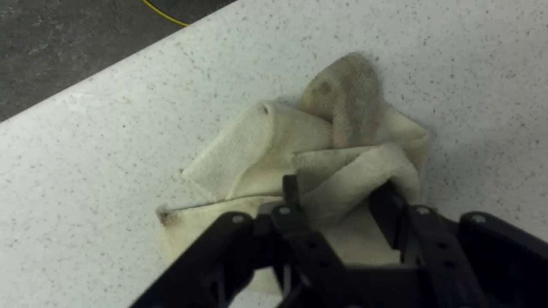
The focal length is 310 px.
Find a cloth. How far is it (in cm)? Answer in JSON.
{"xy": [345, 142], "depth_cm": 18.1}
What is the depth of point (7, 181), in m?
0.21
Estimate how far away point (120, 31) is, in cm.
102.7
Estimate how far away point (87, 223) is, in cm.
21.7
